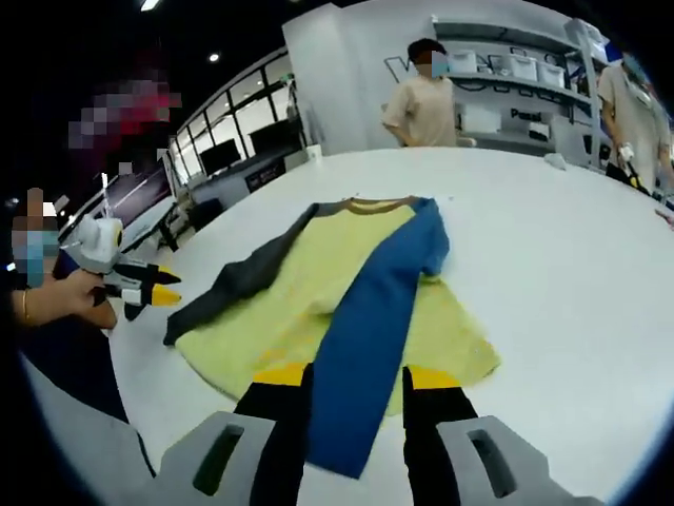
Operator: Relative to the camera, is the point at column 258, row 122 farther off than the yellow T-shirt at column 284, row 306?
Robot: Yes.
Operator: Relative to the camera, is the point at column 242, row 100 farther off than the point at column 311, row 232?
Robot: Yes.
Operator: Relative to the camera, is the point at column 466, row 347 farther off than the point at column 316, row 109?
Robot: No.
